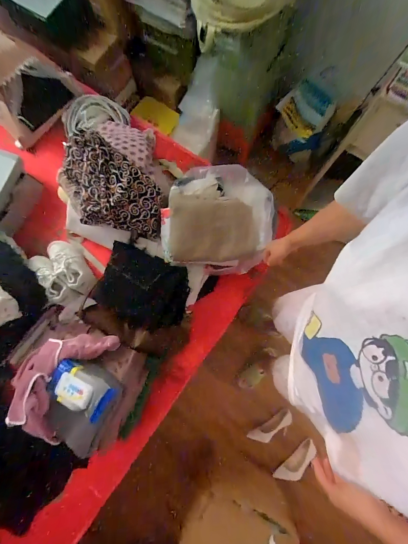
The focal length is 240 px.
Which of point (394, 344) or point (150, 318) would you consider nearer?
point (394, 344)

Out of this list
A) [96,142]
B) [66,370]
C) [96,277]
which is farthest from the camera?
[96,277]

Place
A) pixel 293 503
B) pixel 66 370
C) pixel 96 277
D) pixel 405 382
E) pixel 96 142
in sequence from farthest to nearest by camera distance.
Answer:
pixel 293 503, pixel 96 277, pixel 96 142, pixel 66 370, pixel 405 382

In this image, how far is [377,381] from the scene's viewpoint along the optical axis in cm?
23.0

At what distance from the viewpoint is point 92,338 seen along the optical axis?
733mm

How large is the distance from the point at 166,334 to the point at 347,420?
652 millimetres

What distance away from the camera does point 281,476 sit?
1.143 meters

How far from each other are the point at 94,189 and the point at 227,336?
0.672 meters

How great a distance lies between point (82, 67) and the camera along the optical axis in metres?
1.311

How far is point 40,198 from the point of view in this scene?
1097mm

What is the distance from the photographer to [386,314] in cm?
22.6

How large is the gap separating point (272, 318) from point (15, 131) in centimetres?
141.8

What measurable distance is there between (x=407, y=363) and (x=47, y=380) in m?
0.769

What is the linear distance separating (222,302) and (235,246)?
209 millimetres

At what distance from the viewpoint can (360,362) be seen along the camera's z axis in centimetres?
25.2

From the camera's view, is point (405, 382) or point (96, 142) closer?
point (405, 382)

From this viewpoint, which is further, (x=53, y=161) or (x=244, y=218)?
(x=53, y=161)

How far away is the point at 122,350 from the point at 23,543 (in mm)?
758

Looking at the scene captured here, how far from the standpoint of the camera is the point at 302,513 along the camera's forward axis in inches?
42.17

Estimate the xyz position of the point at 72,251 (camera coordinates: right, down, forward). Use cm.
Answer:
(-52.4, -8.0, 95.2)

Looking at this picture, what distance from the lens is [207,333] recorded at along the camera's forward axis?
88.2 cm

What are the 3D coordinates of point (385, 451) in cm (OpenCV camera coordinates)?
(16.2, 16.0, 21.3)

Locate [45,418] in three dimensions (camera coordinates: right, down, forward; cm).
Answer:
(-42.8, 39.8, 64.6)
